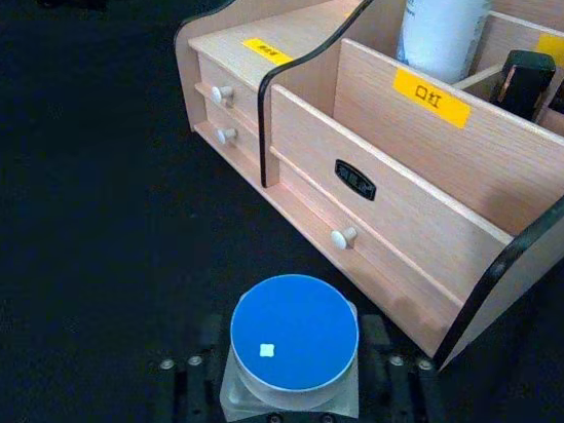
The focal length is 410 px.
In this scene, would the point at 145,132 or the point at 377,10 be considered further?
the point at 145,132

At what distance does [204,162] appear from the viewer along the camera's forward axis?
0.337 meters

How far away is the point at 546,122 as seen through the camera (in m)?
0.198

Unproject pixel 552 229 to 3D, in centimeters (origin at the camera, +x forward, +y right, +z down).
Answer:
(15.7, 10.4, 0.7)

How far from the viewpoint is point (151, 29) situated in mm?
540

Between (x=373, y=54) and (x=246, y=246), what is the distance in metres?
0.146

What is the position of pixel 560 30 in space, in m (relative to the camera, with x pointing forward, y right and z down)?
(0.255, 0.176, -0.115)

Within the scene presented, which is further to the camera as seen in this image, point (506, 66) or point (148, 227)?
point (148, 227)

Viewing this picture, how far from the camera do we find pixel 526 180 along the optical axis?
19.8 centimetres

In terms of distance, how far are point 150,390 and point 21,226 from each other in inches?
6.47

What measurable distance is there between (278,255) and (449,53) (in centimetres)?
15.8

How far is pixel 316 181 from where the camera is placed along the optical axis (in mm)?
249

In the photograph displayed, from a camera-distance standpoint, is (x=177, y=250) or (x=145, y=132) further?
(x=145, y=132)

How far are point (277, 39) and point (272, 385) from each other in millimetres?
260

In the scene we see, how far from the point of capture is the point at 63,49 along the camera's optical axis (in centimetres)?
49.2

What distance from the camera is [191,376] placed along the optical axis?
0.428 ft

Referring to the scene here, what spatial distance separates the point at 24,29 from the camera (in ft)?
1.772
